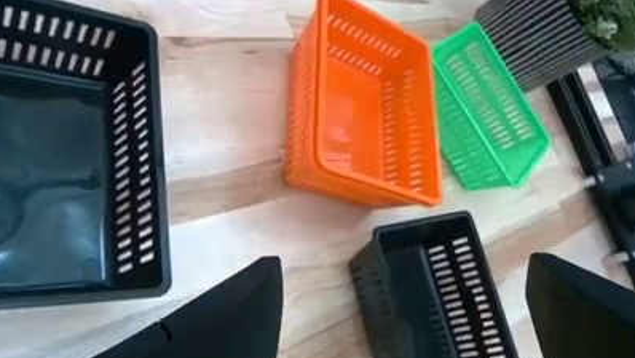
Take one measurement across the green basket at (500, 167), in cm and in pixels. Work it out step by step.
Physical size ≈ 16.5 cm
Edge pixels: (436, 46), (520, 184)
Size in the image = √((520 - 436)² + (184 - 46)²) = 162 px
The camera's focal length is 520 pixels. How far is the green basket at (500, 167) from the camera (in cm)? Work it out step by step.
Depth = focal length × physical size / size in the image = 520 × 16.5 / 162 = 53.0 cm
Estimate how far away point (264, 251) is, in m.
0.358
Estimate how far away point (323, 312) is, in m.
0.372
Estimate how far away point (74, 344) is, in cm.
26.9
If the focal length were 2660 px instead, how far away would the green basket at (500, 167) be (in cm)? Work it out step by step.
Depth = focal length × physical size / size in the image = 2660 × 16.5 / 162 = 270.9 cm
